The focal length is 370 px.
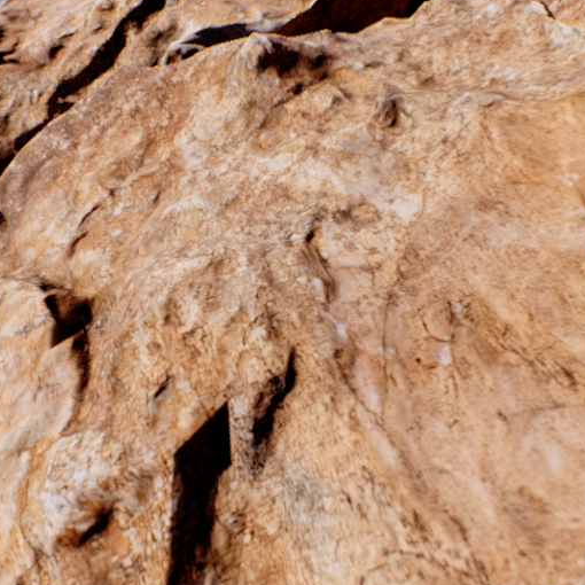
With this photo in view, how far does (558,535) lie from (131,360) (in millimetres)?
13066

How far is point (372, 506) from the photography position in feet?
31.8

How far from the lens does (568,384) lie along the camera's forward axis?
11.0 m

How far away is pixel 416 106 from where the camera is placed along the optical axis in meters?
18.0

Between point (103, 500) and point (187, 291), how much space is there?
281 inches

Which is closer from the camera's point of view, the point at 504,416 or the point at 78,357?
the point at 504,416

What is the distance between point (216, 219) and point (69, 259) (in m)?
8.91

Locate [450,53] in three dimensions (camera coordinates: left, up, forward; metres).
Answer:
(-8.96, 13.62, 20.79)

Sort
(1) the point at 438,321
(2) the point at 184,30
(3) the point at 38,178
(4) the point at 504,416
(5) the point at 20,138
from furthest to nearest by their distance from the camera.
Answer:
1. (5) the point at 20,138
2. (2) the point at 184,30
3. (3) the point at 38,178
4. (1) the point at 438,321
5. (4) the point at 504,416

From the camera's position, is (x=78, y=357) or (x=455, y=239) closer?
(x=455, y=239)

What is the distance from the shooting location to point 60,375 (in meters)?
14.9

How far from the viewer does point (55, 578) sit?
11499 mm

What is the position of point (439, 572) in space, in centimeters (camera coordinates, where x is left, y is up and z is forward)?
(-328, -625, 838)

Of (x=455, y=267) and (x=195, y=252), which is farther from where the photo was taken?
(x=195, y=252)

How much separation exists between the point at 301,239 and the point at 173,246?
22.1 ft

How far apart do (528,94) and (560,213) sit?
622 cm

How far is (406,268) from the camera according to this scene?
1370 centimetres

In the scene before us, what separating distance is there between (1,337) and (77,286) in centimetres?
380

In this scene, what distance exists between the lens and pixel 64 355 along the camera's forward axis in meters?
15.5

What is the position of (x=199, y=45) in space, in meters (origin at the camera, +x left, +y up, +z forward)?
(6.88, 18.18, 26.49)

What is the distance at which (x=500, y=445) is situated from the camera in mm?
10211

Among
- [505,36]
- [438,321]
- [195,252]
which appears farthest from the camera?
[505,36]

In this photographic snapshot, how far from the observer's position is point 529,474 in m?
9.65
